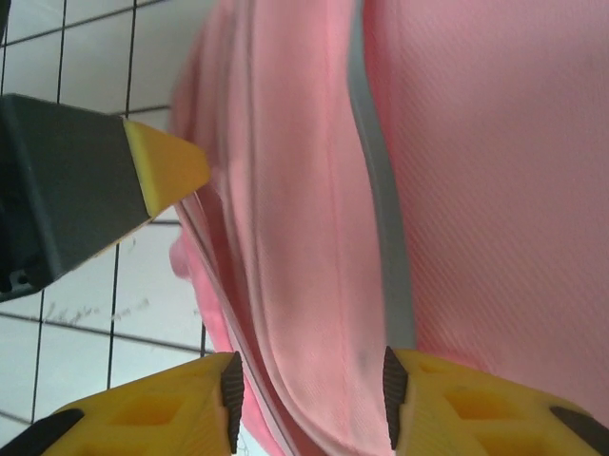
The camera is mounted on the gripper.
From the viewpoint of this photo, the spot at x=349, y=392 is 0.148m away.
Of the spot at x=351, y=423 and the spot at x=435, y=397, the one in front from the camera's view is the spot at x=435, y=397.
From the lens, the spot at x=330, y=419 is about 0.152m away.
The camera is separated from the spot at x=419, y=145 by 0.146m.
The spot at x=75, y=342 and the spot at x=24, y=115 differ in depth, and the closer of them is the spot at x=24, y=115.
The actual distance between the spot at x=24, y=115 and the spot at x=435, y=397 is close to 0.136m.
